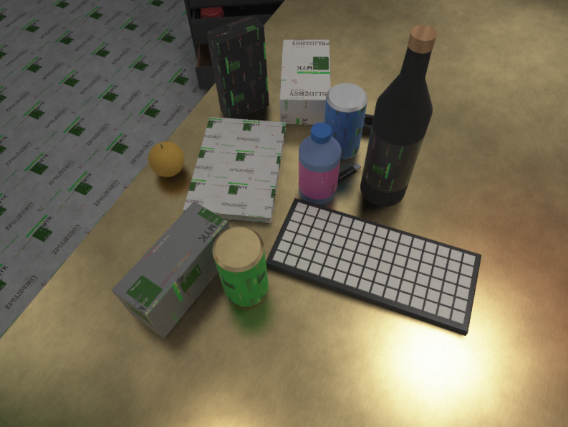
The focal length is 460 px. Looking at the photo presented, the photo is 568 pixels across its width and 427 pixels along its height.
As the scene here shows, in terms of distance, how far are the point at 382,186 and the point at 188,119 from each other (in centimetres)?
39.7

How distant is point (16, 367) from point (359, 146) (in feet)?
2.044

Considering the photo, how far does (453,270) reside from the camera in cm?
67.7

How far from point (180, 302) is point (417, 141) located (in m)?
0.396

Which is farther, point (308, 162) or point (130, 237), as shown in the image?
point (130, 237)

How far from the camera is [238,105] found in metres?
0.851

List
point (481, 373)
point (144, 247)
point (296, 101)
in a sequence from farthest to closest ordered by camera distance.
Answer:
point (296, 101), point (144, 247), point (481, 373)

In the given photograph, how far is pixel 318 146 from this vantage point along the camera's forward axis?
671 millimetres

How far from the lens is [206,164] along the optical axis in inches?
31.44

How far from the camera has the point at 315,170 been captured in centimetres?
69.1

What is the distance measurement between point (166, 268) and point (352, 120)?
366 mm

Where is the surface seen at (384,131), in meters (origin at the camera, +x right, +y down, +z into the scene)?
(0.137, -0.111, 0.627)

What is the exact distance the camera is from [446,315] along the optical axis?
2.097ft

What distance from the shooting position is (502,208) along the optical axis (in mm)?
754

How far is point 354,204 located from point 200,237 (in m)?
0.271

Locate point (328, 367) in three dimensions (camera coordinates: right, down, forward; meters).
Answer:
(0.060, 0.207, 0.621)

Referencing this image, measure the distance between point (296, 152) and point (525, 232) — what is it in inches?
15.69

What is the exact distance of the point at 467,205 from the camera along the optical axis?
75.8cm

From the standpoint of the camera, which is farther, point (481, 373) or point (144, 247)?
point (144, 247)

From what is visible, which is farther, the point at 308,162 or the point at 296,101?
the point at 296,101

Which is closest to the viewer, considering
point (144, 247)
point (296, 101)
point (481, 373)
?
point (481, 373)

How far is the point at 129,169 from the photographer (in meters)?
1.590

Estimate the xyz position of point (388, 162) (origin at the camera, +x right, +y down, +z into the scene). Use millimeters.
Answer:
(152, -74, 669)
